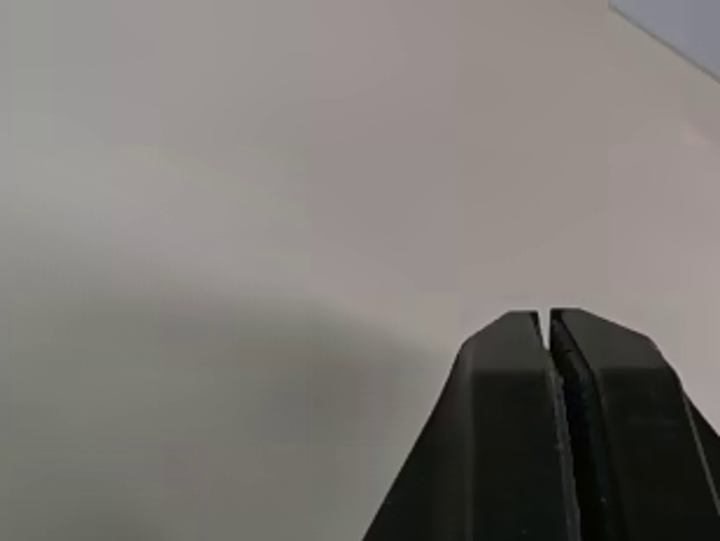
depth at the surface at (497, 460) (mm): 67
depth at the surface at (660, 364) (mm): 78
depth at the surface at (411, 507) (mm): 68
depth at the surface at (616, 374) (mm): 76
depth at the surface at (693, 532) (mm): 61
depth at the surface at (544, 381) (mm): 76
